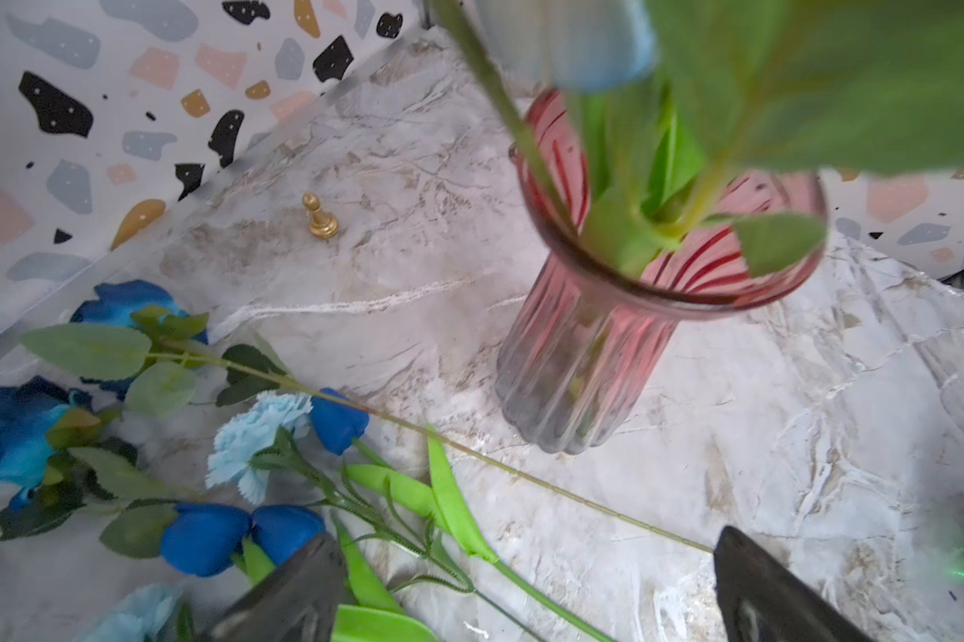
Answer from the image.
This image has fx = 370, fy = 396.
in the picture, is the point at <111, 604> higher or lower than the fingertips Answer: Lower
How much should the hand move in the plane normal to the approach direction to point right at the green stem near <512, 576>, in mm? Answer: Left by 9 mm, down by 160 mm
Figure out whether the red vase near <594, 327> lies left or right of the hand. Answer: Right
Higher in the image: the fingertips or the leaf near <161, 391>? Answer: The leaf near <161, 391>
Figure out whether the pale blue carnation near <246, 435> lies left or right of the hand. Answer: Left
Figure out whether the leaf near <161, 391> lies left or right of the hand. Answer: Left
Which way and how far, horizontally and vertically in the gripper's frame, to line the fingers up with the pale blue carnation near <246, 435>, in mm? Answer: Left by 167 mm, down by 62 mm
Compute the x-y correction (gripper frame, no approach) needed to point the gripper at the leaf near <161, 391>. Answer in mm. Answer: Left by 237 mm, down by 51 mm
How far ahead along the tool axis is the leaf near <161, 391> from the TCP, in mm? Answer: 139 mm
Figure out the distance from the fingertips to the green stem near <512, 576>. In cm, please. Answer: 18.6 cm
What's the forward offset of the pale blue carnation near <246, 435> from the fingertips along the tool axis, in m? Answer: 0.111 m
